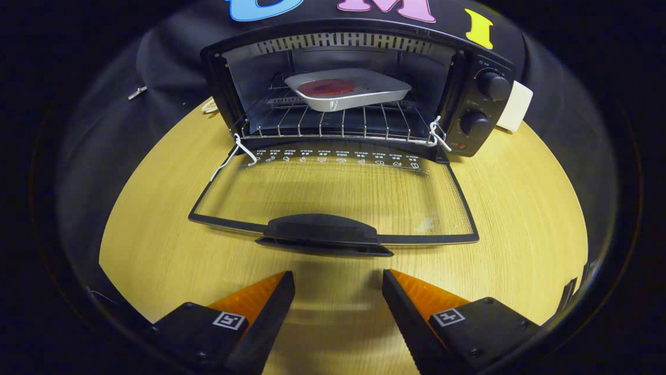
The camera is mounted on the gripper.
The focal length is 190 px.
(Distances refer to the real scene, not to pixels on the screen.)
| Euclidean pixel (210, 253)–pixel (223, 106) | 8 in. |
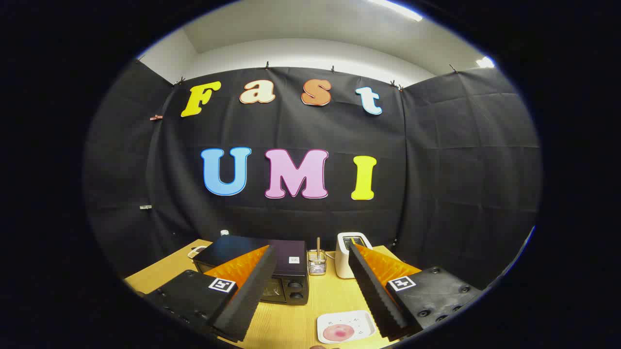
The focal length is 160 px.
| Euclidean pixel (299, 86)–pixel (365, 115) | 20 in. |
